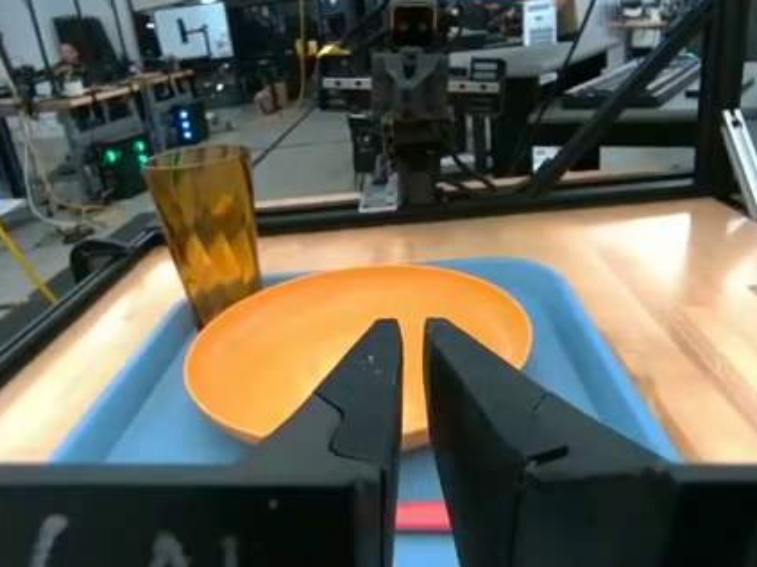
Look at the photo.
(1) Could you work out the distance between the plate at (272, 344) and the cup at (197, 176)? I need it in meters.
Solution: approx 0.153 m
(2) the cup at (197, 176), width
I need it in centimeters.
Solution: It's about 8.0 cm across.
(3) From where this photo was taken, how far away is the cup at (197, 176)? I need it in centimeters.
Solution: 47.3 cm.
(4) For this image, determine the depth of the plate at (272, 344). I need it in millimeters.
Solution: Maybe 492 mm.
